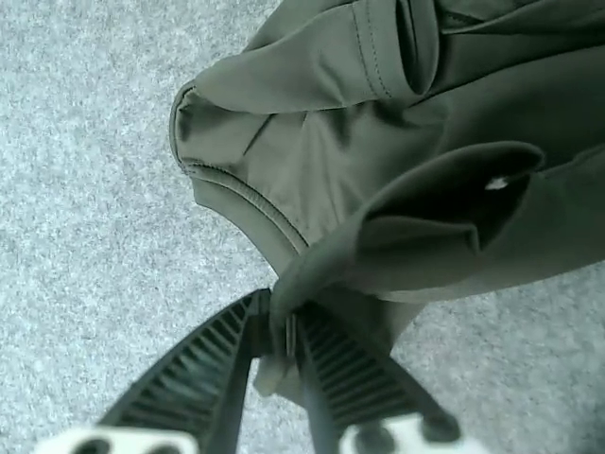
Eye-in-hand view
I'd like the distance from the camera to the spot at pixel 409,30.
Roughly 18.2 cm.
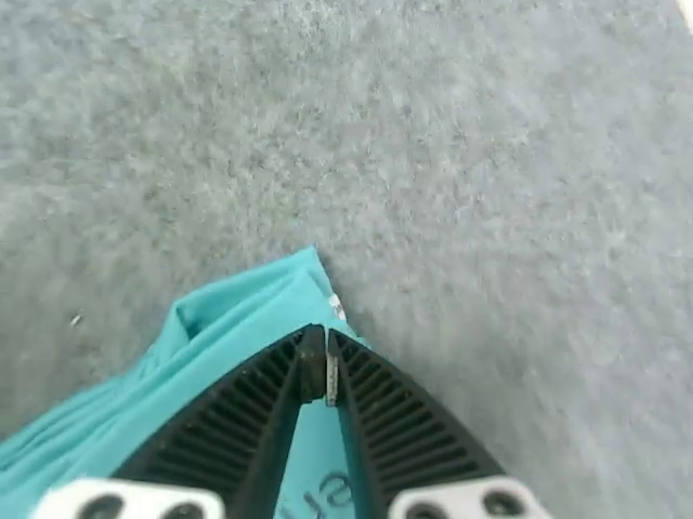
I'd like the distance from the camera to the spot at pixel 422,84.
Roughly 19.9 cm.
